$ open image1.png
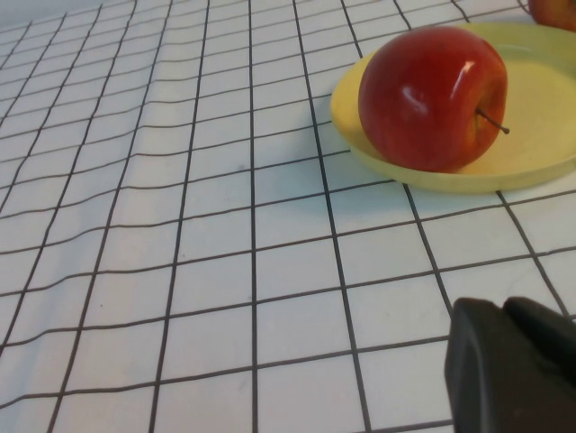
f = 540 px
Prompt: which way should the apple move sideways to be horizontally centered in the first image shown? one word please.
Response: left

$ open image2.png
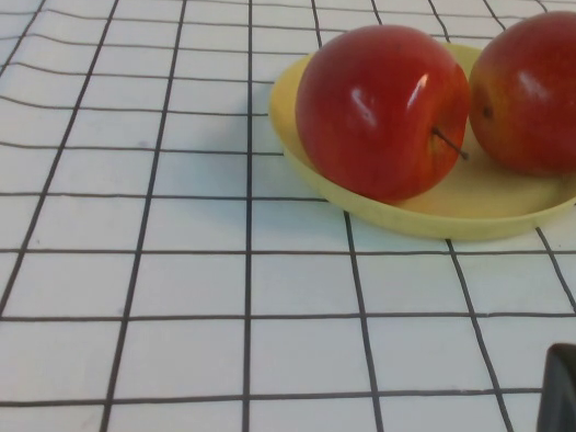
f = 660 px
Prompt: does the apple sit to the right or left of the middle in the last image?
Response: right

